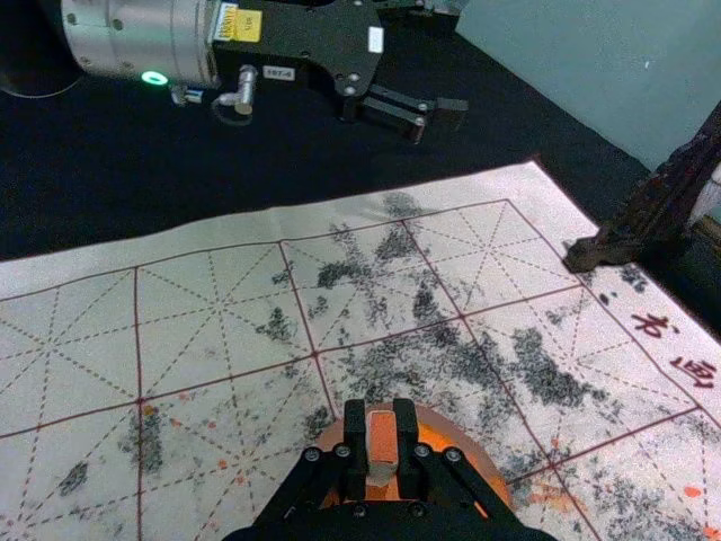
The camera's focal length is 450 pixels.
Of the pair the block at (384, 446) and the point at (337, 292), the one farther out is the point at (337, 292).
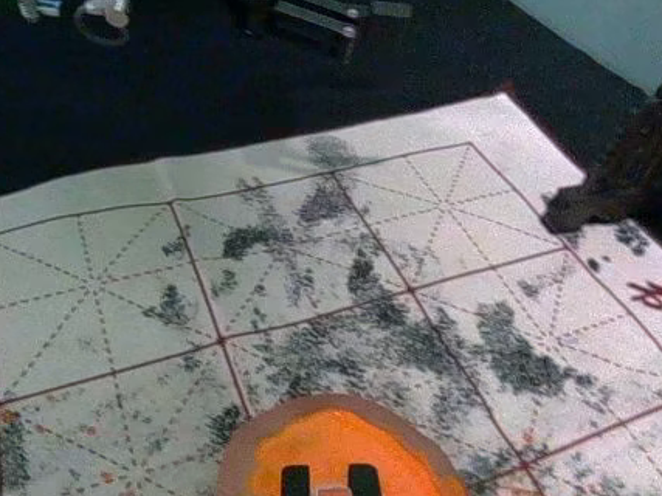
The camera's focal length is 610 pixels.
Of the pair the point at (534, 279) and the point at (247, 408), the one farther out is the point at (534, 279).
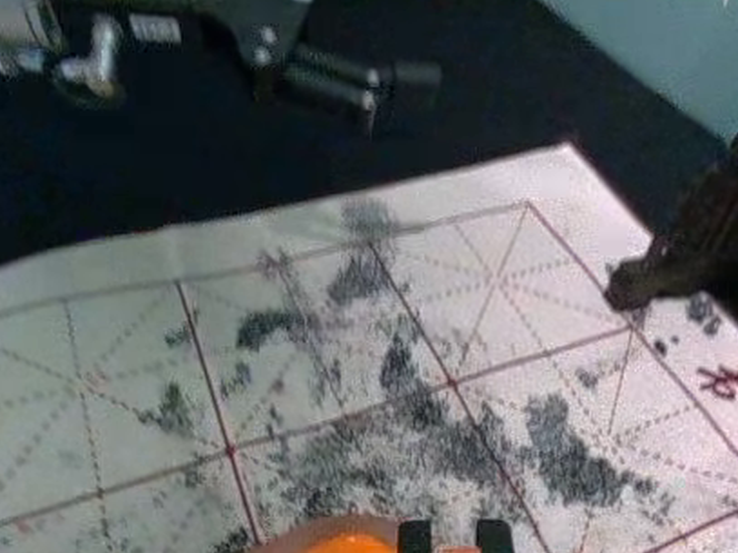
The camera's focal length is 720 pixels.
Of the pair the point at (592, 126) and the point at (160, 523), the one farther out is the point at (592, 126).
